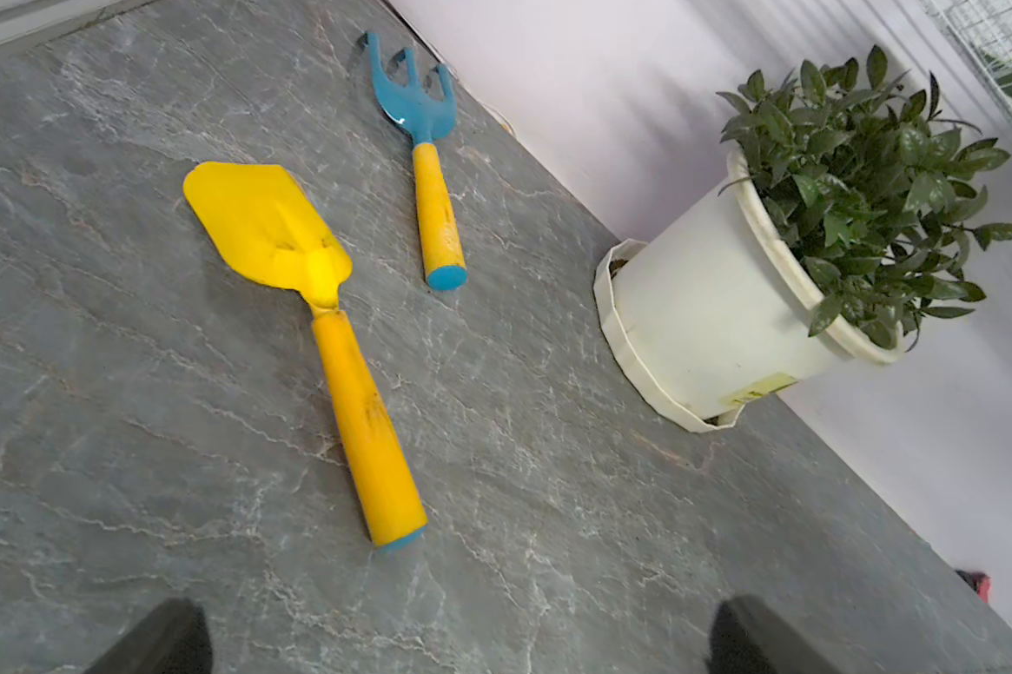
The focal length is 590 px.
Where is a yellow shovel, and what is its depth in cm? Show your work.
Position in the image: (272, 236)
Edge pixels: (233, 163), (426, 519)
Span in the image = sqrt((426 - 233)^2 + (519 - 163)^2) = 405 px
Actual span: about 19.0 cm
Distance from the camera = focal length * actual span / span in the image = 590 * 19.0 / 405 = 27.7 cm
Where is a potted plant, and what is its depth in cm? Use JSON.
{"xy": [799, 276], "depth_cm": 34.0}
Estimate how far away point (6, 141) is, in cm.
25.1
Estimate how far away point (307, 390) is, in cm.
28.0
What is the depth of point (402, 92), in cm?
41.3
